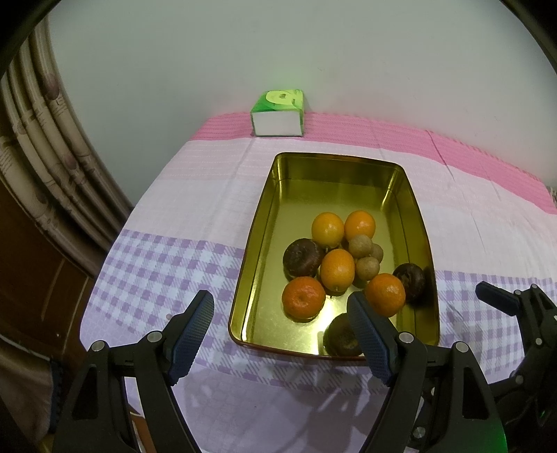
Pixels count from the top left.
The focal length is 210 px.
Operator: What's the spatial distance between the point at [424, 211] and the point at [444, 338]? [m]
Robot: 0.179
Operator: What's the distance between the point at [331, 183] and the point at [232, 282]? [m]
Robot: 0.192
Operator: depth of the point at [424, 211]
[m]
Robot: 0.258
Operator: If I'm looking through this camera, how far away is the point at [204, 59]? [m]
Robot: 0.359
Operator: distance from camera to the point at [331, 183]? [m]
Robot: 0.295
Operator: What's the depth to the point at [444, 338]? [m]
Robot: 0.159
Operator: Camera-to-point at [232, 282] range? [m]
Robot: 0.222
